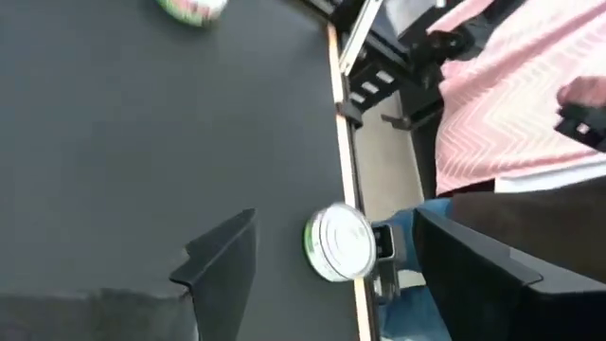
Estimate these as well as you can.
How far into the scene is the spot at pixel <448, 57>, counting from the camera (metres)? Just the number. 0.624
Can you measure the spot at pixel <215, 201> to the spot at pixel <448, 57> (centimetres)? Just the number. 56.7
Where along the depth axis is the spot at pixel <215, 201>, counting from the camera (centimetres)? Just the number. 29.5
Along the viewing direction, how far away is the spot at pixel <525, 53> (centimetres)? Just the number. 154.5
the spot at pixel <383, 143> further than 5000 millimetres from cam no
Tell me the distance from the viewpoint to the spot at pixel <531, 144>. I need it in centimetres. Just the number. 152.9
